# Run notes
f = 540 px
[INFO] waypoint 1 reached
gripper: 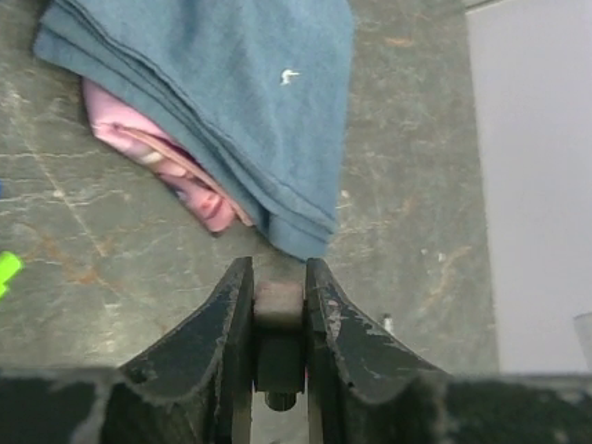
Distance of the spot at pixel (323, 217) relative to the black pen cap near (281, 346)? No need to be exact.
roughly 225 mm

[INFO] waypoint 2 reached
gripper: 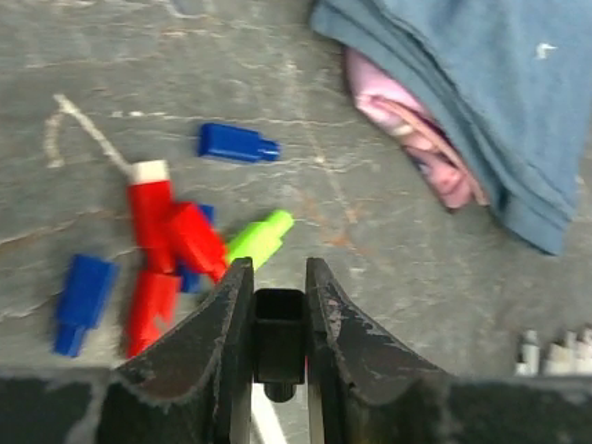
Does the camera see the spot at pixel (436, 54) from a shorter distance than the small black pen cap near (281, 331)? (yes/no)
no

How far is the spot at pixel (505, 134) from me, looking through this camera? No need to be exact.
roughly 274 mm

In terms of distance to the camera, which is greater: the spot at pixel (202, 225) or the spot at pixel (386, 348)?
the spot at pixel (202, 225)

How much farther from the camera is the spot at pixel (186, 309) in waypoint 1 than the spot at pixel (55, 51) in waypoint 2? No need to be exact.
106 mm

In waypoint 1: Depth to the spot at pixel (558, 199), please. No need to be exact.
roughly 736 mm

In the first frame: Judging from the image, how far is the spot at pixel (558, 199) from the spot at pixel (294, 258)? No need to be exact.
roughly 516 mm

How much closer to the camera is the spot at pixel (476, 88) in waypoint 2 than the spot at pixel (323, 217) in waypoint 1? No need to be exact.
82 mm

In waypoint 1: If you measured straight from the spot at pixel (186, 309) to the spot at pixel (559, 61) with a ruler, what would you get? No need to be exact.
roughly 684 mm

